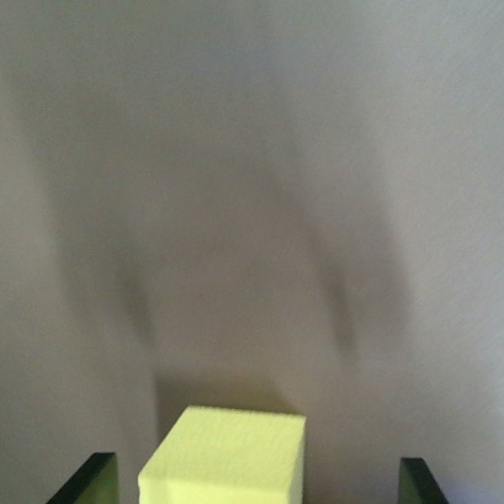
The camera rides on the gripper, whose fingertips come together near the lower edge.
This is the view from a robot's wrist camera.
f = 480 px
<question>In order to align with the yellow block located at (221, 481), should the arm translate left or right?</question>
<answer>left</answer>
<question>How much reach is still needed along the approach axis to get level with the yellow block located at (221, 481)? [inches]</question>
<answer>0.3</answer>
